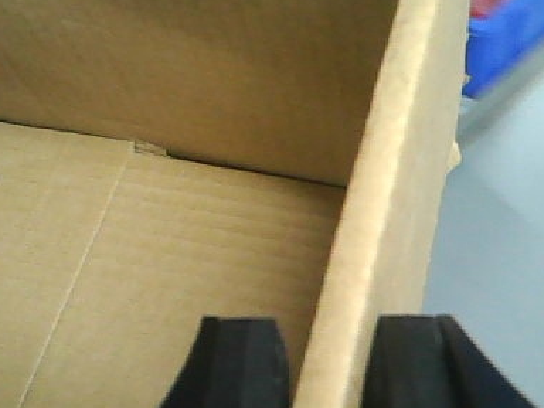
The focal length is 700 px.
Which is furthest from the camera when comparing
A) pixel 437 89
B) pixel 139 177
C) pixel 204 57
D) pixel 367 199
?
pixel 139 177

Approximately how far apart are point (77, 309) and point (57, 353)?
0.067 feet

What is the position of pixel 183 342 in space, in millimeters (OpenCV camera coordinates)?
(-39, 61, 314)

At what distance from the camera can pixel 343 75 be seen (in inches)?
10.39

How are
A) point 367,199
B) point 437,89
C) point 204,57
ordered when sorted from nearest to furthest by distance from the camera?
point 367,199 → point 437,89 → point 204,57

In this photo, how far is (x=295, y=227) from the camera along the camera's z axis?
332 millimetres

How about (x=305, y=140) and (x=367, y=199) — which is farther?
(x=305, y=140)

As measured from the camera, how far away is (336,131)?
0.30m

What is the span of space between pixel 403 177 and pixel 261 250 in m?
0.21

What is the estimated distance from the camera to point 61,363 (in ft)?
1.04

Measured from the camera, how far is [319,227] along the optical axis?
1.104ft

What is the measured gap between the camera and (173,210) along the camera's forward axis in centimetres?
34.5

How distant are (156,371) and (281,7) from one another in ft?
0.54

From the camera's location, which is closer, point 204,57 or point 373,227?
point 373,227

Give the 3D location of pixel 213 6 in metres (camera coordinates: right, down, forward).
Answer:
(-0.021, -0.069, 0.244)

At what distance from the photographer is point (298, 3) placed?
0.23 meters

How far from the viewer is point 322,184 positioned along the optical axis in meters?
0.34

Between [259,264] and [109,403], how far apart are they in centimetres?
8.6

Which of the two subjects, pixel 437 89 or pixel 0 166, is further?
pixel 0 166

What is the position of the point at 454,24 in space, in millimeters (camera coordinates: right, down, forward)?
(46, -45, 173)

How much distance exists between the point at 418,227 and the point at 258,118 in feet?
0.47

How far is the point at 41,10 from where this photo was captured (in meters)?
0.28

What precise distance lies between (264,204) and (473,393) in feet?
0.83
